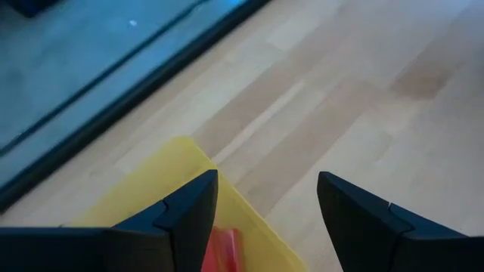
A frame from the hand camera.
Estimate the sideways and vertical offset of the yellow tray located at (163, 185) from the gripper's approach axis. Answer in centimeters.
10.9 cm to the left, 10.1 cm down.

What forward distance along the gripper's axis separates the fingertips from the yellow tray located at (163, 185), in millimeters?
165 mm.

